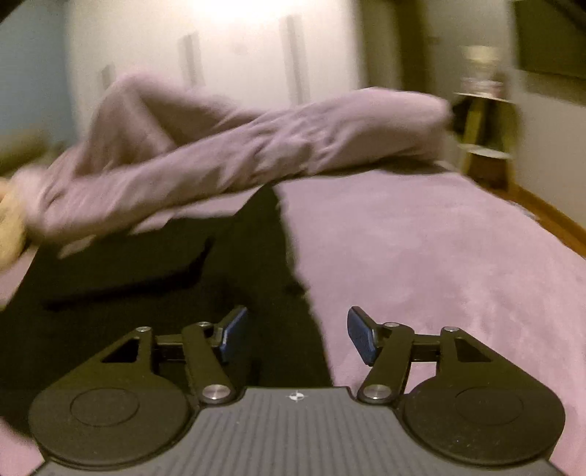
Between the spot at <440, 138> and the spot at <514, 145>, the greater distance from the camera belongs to the spot at <514, 145>.
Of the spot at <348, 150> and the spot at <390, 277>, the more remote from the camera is the spot at <348, 150>.
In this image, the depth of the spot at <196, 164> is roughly 539 mm.
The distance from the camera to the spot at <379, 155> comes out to 550 mm.
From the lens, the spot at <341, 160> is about 558 mm away.
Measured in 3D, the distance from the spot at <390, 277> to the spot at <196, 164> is 462 mm.
